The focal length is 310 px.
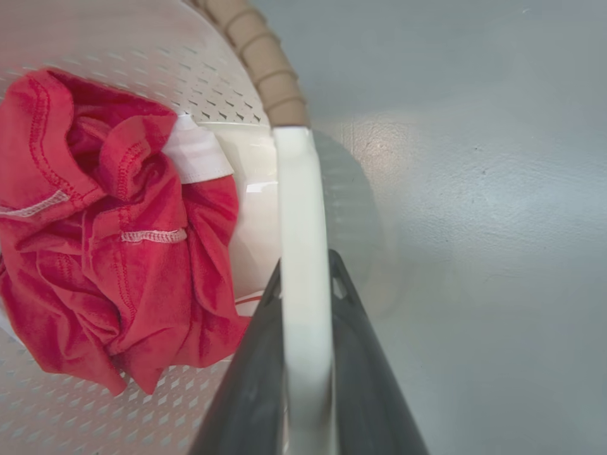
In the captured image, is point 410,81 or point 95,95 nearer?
point 95,95

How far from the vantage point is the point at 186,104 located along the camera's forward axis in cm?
18.5

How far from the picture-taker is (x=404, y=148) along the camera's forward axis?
21.6cm

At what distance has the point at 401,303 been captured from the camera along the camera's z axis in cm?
22.4

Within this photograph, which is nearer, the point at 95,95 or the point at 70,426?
the point at 95,95

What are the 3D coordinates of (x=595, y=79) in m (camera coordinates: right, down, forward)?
(0.178, -0.091, 0.179)

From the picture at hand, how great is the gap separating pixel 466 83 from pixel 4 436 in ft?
1.257

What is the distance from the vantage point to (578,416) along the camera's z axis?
18.7 cm

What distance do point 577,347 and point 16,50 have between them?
1.179ft

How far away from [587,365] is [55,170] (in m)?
0.330

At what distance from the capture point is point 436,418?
8.52 inches

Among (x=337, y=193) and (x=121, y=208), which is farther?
(x=337, y=193)

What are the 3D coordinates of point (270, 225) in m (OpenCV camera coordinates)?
(-0.023, -0.001, 0.213)

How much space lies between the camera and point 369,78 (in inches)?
8.63

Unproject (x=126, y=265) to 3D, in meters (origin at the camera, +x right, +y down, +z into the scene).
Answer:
(-0.102, 0.022, 0.182)

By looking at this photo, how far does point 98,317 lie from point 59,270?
3.6 cm

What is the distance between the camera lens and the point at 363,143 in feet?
0.732

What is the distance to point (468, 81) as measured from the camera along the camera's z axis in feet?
0.660

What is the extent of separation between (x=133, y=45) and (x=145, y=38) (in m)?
0.011

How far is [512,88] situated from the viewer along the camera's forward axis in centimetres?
19.4

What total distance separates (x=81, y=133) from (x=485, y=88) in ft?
0.766
